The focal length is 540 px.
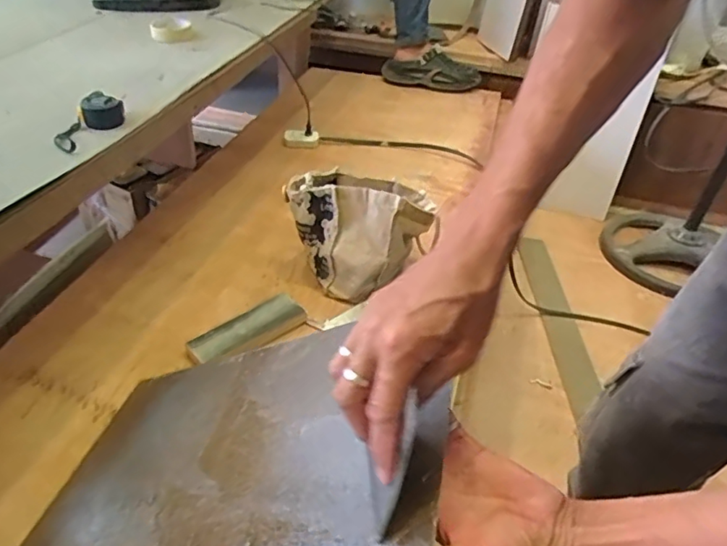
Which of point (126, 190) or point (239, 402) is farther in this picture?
point (126, 190)

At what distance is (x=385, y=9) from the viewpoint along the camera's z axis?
210.7 cm

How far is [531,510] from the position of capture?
0.372 meters

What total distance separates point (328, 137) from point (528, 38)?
0.815 metres

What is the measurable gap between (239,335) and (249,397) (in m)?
0.252

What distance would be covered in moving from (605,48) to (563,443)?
1.004 meters

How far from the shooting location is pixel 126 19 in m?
1.141

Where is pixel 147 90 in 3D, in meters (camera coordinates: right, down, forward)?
(-0.360, -0.304, 0.878)

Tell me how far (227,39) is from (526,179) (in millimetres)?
903

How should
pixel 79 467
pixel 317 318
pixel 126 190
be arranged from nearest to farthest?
pixel 79 467, pixel 317 318, pixel 126 190

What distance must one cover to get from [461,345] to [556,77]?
0.189m

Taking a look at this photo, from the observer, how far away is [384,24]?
207.3 cm

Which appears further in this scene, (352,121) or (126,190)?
(352,121)

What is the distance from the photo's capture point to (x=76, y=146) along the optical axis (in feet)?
2.235

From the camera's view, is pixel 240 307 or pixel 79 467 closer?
pixel 79 467

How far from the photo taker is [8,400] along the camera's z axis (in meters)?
0.661

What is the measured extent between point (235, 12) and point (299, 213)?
0.660 meters

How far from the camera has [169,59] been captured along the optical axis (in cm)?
95.1

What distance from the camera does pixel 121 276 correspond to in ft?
2.846

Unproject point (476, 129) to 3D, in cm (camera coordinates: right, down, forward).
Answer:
(32.1, -41.1, 158.5)

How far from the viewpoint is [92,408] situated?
67.1cm

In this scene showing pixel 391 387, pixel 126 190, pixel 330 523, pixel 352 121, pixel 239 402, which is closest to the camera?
pixel 391 387

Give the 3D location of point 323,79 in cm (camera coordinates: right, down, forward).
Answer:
(-12.7, -60.9, 170.4)
